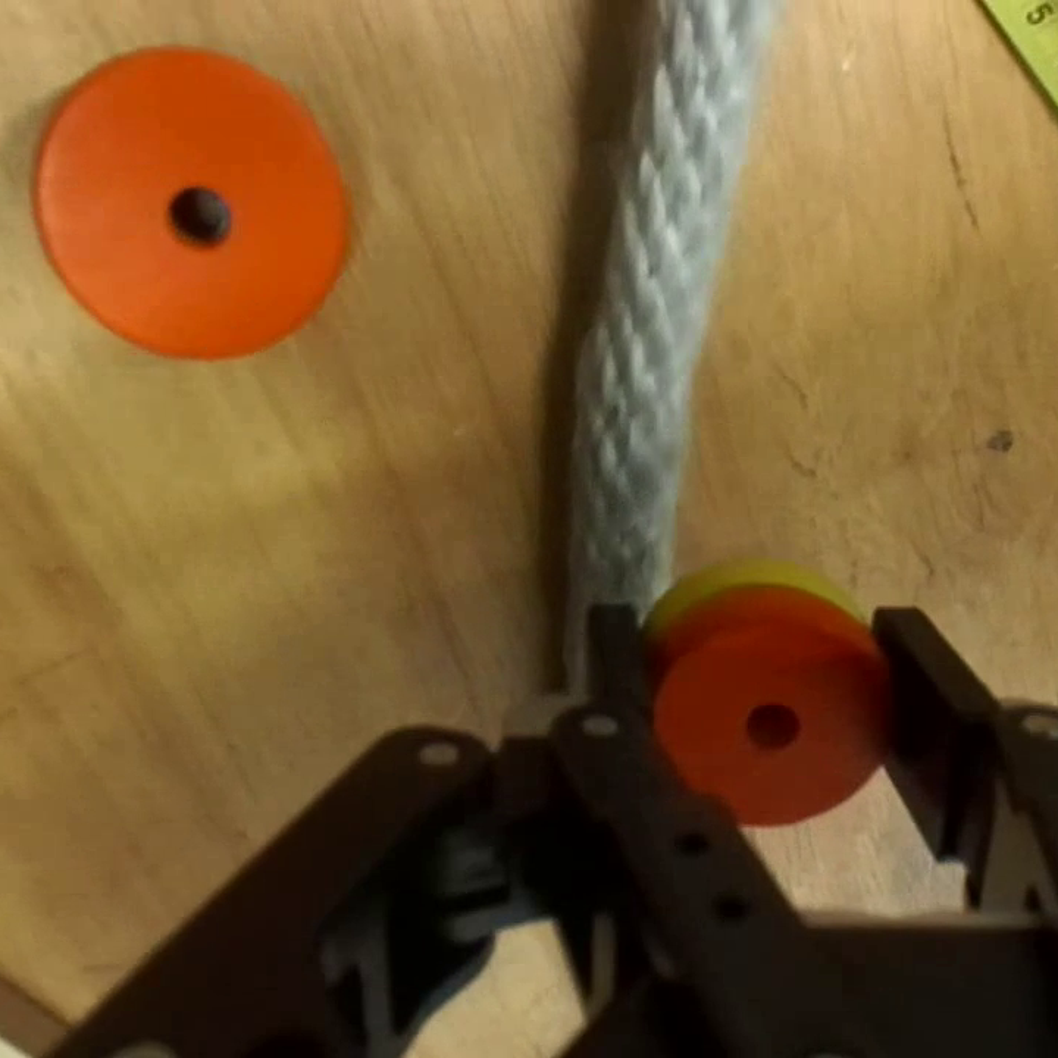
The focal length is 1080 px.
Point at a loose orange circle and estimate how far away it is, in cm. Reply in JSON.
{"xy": [193, 301], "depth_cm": 13.5}
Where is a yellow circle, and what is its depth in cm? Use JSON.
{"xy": [753, 573], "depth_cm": 15.8}
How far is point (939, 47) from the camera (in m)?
0.168
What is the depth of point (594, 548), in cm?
17.4
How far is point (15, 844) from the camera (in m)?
0.181
